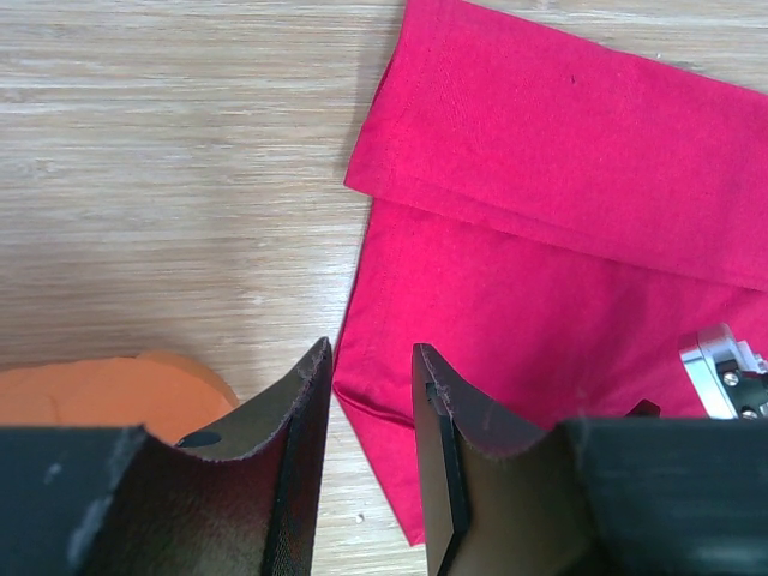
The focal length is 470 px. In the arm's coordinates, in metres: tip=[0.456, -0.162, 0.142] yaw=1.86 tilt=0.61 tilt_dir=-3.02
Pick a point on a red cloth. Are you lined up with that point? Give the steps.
Red cloth: pixel (569, 186)
Going straight down, the gripper lands at: (350, 261)
Error right in the picture ≈ 0.123 m
Error up in the picture ≈ 0.043 m
Picture right, in the arm's axes = (cos(yaw), sin(yaw)) = (cos(1.86), sin(1.86)) = (-0.285, 0.958)
Picture up, in the arm's axes = (-sin(yaw), cos(yaw)) = (-0.958, -0.285)
Move = error right × picture right + error up × picture up = 0.123 × (-0.285, 0.958) + 0.043 × (-0.958, -0.285) = (-0.076, 0.106) m
Target = tip + move = (0.456, -0.162) + (-0.076, 0.106) = (0.380, -0.056) m
Length of the move = √((-0.076)² + 0.106²) = 0.130 m
Lined up (within 0.02 m)? 0.130 ≥ 0.02, so no
